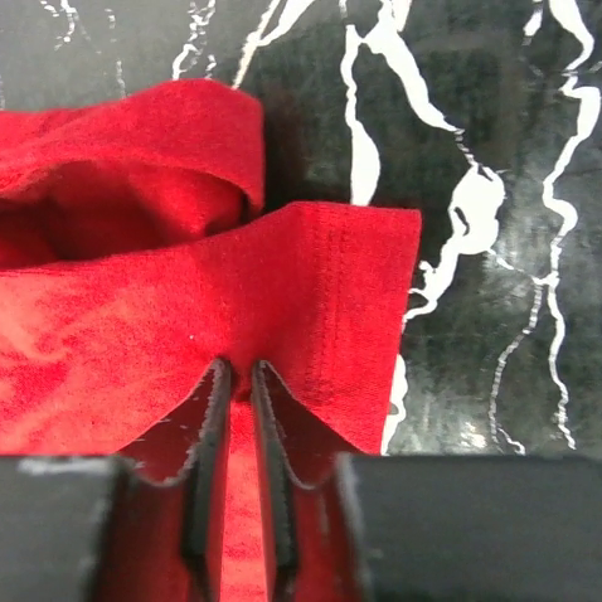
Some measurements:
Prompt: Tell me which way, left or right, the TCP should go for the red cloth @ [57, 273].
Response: Left.

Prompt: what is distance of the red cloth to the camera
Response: 0.123 metres.

